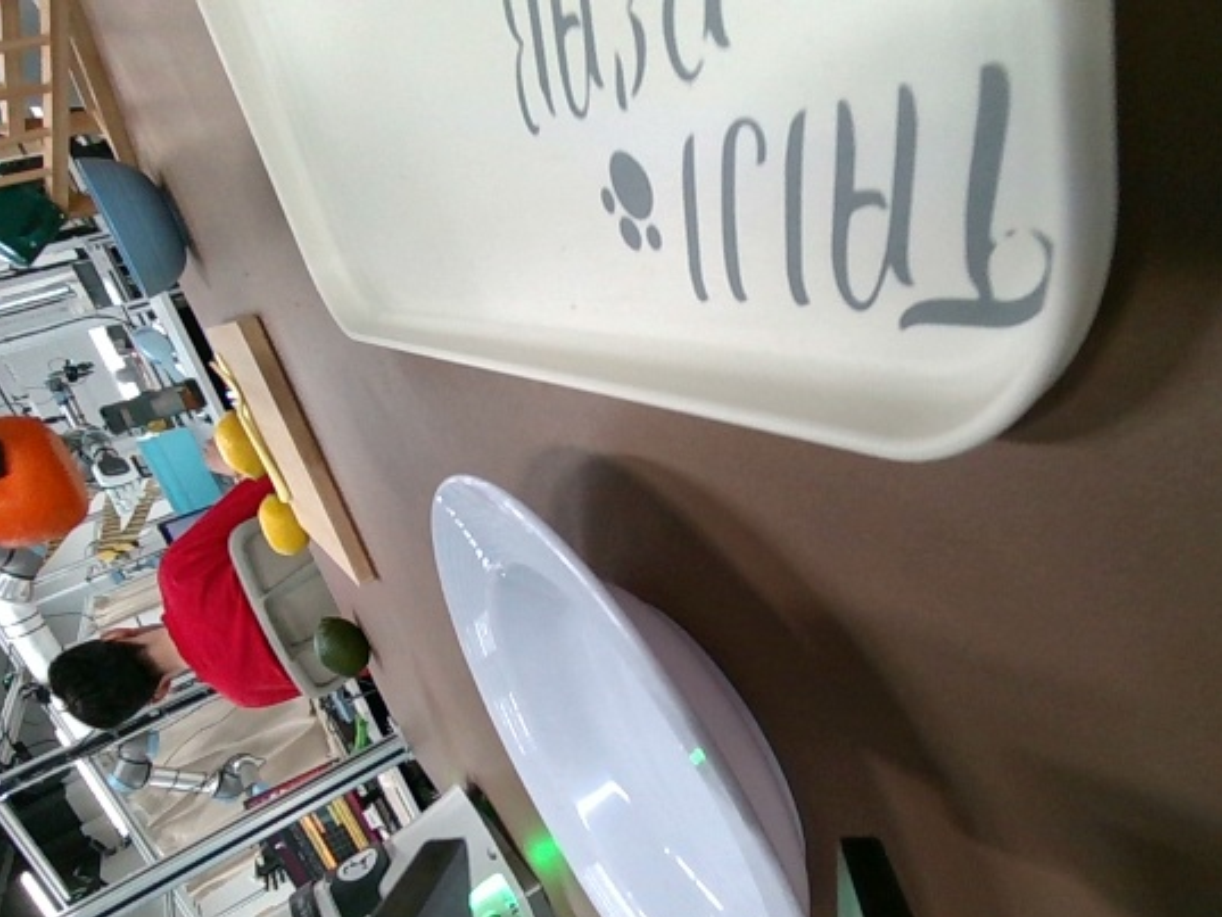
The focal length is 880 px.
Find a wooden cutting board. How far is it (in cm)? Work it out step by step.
Position in the image: (242, 347)
Opposite edges: (231, 324), (359, 581)
Apparent span = √((359 − 231)² + (581 − 324)²) = 287 px
Physical span ≈ 24.1 cm
Distance from the camera = focal length × physical span ÷ apparent span = 880 × 24.1 ÷ 287 = 73.9 cm
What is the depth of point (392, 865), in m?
0.780
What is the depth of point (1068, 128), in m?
0.091
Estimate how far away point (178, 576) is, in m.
1.821
